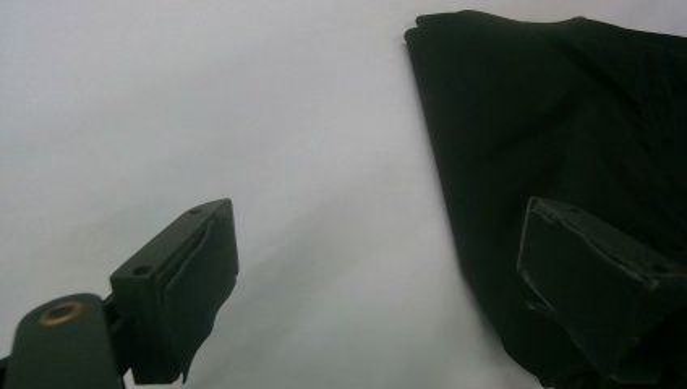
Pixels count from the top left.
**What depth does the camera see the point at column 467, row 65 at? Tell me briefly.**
Roughly 19.8 cm from the viewpoint.

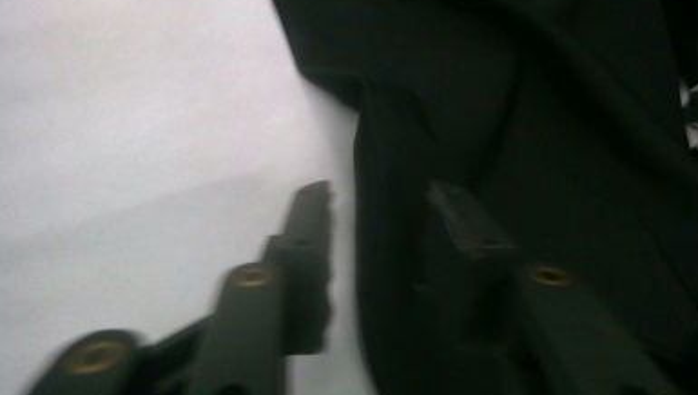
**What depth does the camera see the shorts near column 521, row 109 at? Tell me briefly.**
Roughly 15.9 cm from the viewpoint.

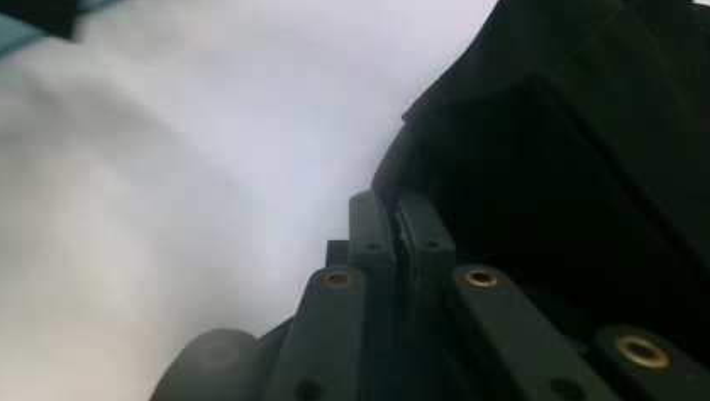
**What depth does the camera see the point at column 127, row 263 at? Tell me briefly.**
Roughly 13.1 cm from the viewpoint.

